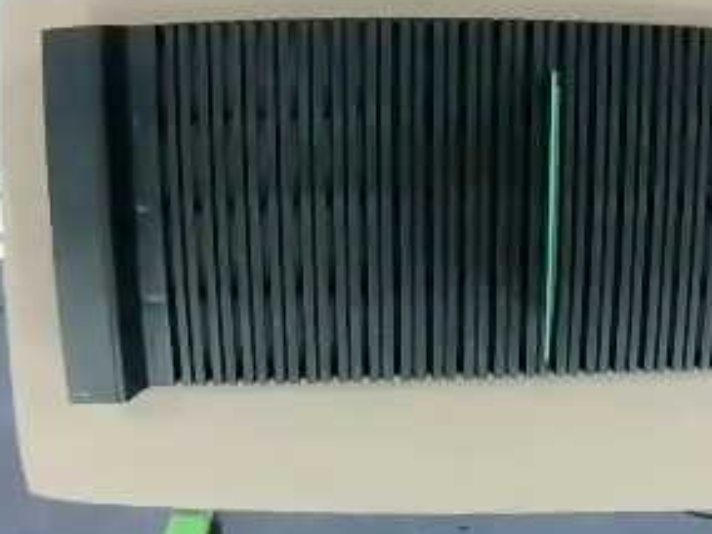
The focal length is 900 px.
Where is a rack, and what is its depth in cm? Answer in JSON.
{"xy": [329, 204], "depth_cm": 42.4}
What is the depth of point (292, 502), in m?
0.479
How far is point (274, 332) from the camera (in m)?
0.436
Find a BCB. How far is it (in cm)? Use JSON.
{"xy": [550, 216], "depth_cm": 43.6}
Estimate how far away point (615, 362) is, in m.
0.458
